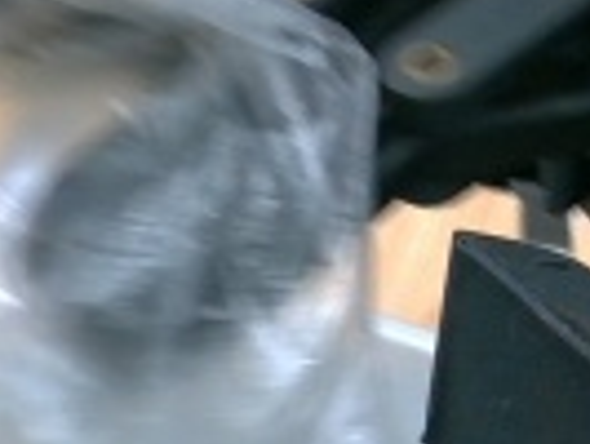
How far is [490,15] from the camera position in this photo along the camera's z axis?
0.123 metres

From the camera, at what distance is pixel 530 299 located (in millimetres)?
95

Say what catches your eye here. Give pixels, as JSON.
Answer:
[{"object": "bag", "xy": [117, 250]}]

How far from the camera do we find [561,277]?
9.9cm

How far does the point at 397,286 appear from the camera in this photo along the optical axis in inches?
17.46

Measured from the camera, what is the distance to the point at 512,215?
0.497 meters
